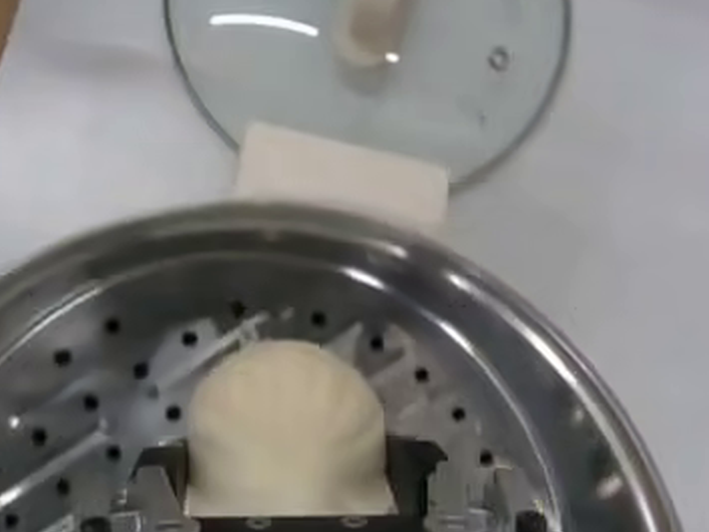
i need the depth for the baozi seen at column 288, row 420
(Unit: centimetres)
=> Looking through the camera, the baozi seen at column 288, row 420 is about 23 centimetres away.
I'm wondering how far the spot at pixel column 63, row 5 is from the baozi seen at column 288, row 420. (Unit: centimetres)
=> The Euclidean distance from the baozi seen at column 288, row 420 to the spot at pixel column 63, row 5 measures 36 centimetres.
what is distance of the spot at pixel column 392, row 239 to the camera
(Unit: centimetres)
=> Along the camera's viewing axis, the spot at pixel column 392, row 239 is 23 centimetres out.
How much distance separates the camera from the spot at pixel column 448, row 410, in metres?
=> The spot at pixel column 448, row 410 lies at roughly 0.29 metres from the camera.
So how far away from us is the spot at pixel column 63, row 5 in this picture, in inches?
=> The spot at pixel column 63, row 5 lies at roughly 17 inches from the camera.
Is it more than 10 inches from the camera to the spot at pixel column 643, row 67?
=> yes
